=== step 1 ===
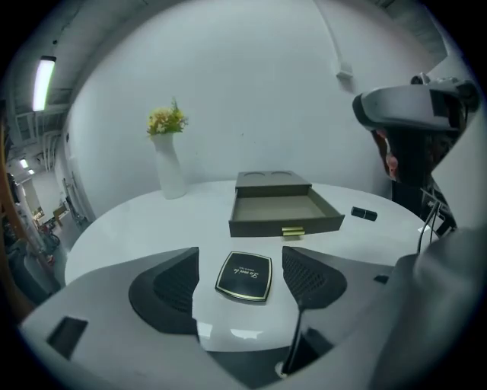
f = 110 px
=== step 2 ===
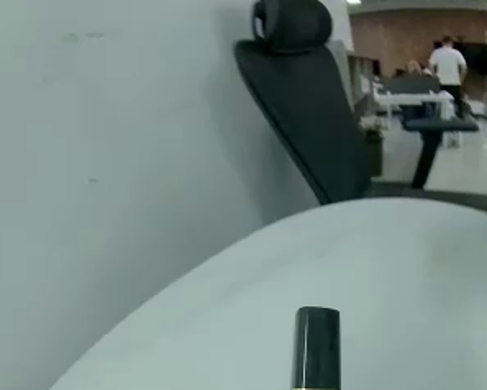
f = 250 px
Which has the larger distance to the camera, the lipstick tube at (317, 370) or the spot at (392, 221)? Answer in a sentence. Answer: In terms of distance to the camera, between the lipstick tube at (317, 370) and the spot at (392, 221) the larger belongs to the spot at (392, 221).
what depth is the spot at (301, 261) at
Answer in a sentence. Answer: From the viewpoint of this photo, the spot at (301, 261) is 23.9 centimetres away.
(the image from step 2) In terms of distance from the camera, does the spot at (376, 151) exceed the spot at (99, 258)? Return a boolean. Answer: true
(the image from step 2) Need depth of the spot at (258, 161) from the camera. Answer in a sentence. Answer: Measured from the camera, the spot at (258, 161) is 65.9 centimetres away.
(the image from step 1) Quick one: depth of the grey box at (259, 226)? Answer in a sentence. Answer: Looking through the camera, the grey box at (259, 226) is about 19.9 centimetres away.
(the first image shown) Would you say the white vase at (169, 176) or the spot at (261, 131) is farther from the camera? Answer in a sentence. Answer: Looking at the white vase at (169, 176) and the spot at (261, 131), the one further back is the spot at (261, 131).
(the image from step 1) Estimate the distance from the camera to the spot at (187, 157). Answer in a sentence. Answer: The z-distance from the camera to the spot at (187, 157) is 55.2 centimetres.
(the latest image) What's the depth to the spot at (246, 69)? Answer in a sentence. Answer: The distance between the lens and the spot at (246, 69) is 45.8 centimetres.
